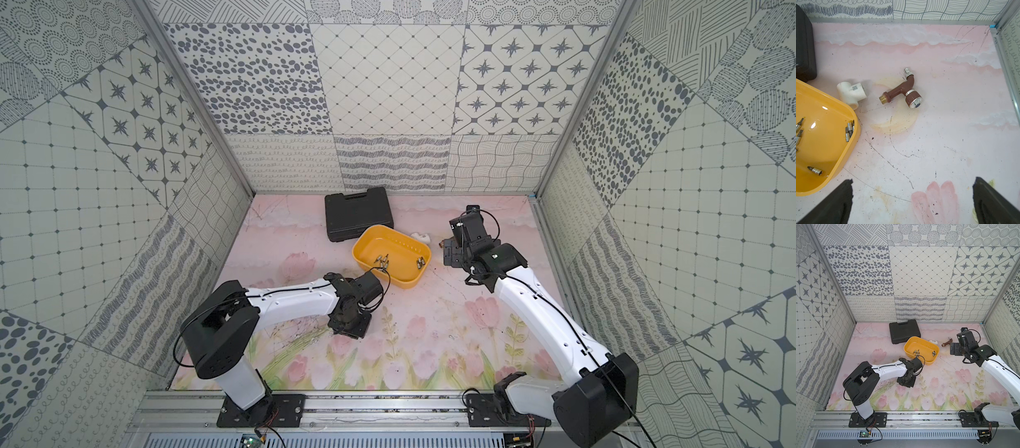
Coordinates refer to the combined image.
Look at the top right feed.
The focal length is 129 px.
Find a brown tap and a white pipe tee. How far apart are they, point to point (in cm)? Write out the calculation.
Brown tap: at (905, 86), depth ~ 32.7 cm
White pipe tee: at (851, 93), depth ~ 29.8 cm
Gap in the image plane ~ 12.6 cm
Depth gap = 32.7 - 29.8 = 2.9 cm
Straight-line distance = sqrt(gap in the image plane**2 + depth gap**2) = sqrt(12.6**2 + 2.9**2) = 12.9 cm
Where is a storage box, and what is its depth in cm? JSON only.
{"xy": [809, 98], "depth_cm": 31.8}
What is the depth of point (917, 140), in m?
0.316
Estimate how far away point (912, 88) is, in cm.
35.5
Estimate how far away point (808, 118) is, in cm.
30.6
